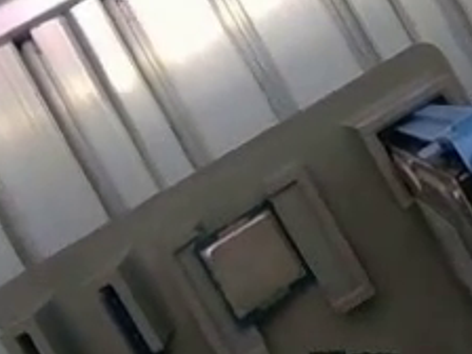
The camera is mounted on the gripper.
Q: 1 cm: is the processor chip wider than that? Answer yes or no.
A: Yes.
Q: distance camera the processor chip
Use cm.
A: About 32.3 cm.
